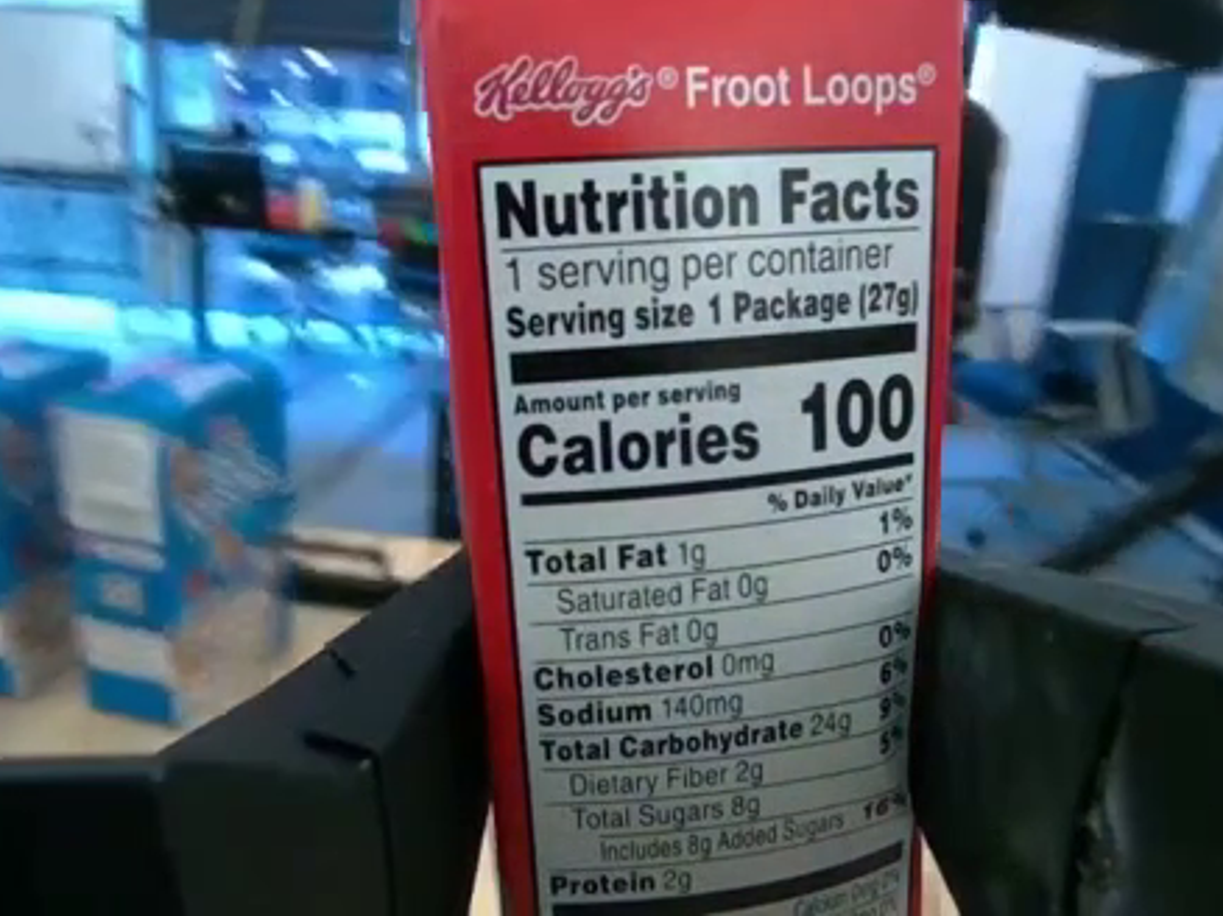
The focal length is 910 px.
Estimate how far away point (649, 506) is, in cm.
7.9
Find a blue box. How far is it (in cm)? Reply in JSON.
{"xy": [171, 437], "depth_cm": 29.9}
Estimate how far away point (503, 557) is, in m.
0.08
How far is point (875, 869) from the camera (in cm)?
9.1
